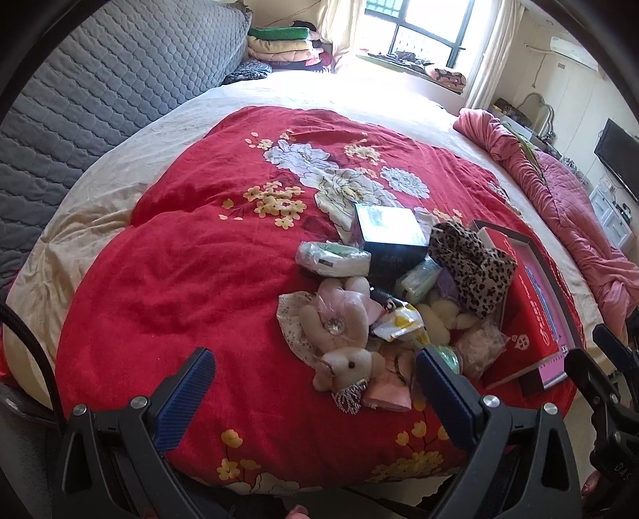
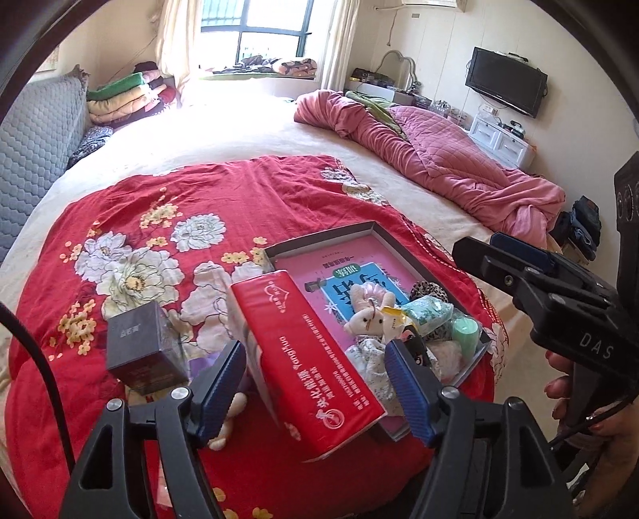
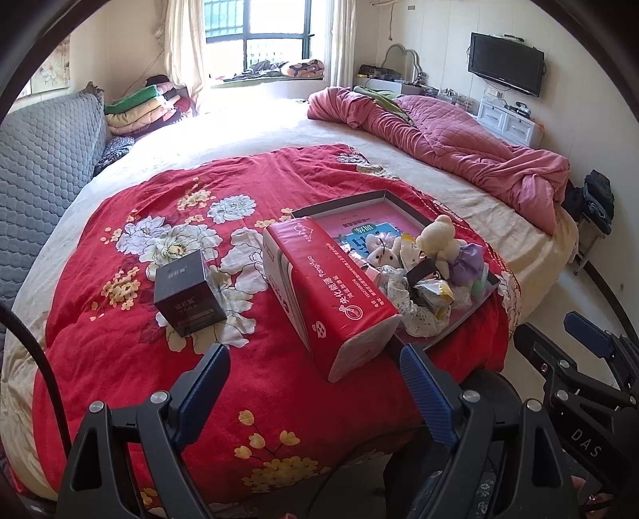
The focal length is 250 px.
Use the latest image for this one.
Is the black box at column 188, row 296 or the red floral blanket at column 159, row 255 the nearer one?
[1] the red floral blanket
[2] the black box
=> 2
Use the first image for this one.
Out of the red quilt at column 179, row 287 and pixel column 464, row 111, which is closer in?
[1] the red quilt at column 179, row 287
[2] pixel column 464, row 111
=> 1
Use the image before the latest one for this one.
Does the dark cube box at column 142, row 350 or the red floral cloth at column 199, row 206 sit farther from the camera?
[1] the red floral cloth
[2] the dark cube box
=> 1
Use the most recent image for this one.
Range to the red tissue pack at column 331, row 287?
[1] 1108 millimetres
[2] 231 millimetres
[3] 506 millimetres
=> 2
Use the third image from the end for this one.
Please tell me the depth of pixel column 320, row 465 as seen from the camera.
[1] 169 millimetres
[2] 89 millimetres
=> 1
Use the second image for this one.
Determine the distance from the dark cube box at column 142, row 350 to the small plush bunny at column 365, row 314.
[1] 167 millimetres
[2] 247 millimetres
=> 2
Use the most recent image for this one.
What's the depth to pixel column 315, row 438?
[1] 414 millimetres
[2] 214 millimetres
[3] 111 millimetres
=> 2
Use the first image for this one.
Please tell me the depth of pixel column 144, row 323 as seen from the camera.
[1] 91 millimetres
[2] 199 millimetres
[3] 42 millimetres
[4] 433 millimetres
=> 2
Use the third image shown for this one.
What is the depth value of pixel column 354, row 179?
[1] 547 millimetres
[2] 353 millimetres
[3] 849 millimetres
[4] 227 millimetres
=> 1
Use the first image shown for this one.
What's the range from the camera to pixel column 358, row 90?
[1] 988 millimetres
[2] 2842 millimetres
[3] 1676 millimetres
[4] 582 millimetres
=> 1
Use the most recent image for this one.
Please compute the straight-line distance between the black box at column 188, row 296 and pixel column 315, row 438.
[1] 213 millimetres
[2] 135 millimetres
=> 1
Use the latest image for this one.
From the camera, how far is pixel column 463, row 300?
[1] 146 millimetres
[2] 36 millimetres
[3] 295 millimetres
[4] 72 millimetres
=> 3
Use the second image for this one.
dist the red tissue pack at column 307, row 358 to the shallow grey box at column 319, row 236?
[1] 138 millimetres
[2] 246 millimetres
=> 2
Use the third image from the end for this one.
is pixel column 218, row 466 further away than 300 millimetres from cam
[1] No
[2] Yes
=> 1
